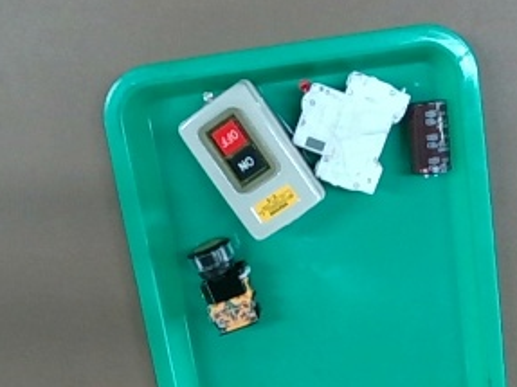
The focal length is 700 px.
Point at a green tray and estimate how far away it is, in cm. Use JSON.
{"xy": [308, 256], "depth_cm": 53.6}
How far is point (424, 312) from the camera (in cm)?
54.4
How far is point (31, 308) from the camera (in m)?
0.554
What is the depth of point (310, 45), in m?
0.491
